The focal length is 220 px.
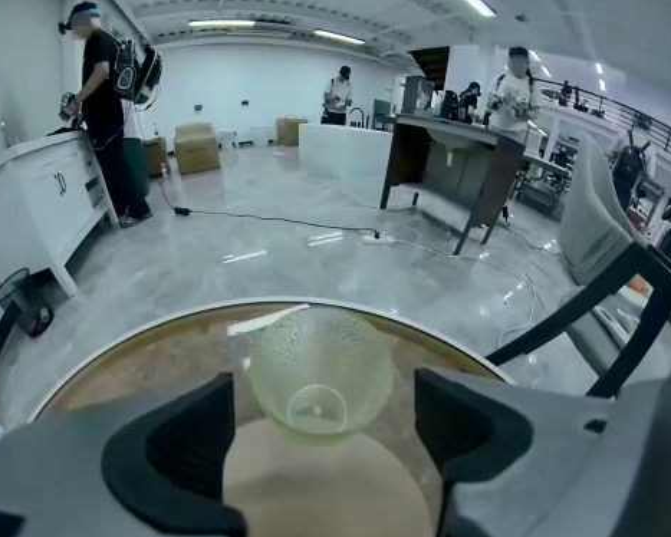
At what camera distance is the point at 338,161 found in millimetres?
2475

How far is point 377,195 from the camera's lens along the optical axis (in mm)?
2086

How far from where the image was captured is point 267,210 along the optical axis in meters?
1.60

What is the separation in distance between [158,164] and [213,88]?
306.5 cm

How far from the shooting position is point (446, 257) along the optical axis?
50.26 inches

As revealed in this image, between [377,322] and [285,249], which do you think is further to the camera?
[285,249]

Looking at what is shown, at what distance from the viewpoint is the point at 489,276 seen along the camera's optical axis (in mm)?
1168

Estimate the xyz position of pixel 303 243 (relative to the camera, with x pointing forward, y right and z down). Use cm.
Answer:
(125.6, -18.5, -14.8)

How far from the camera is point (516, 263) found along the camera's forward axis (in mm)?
1335

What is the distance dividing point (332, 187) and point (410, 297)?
63.39 inches

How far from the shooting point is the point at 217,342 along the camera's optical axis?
240 millimetres

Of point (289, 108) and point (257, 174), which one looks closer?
point (257, 174)

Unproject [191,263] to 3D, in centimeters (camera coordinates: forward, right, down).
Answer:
(101.5, -75.5, -2.8)

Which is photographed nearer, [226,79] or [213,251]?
[213,251]

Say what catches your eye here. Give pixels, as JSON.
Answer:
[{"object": "upright translucent pale-green plastic cup", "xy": [319, 374]}]

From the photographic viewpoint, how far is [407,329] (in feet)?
0.86

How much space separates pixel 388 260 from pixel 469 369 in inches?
38.88

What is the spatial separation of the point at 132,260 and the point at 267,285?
2.912 feet
